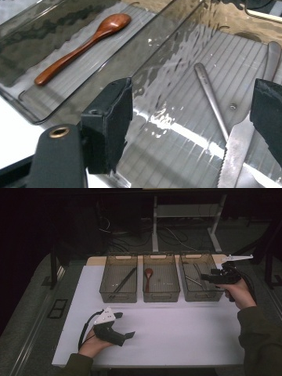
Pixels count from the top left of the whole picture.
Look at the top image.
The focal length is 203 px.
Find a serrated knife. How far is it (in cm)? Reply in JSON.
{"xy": [233, 150], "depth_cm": 19.8}
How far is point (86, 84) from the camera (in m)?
0.18
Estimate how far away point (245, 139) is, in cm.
20.2
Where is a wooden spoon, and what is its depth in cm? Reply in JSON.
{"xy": [84, 48], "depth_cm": 31.9}
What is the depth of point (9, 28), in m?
0.27
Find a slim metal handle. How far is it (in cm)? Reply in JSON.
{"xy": [210, 98], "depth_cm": 23.3}
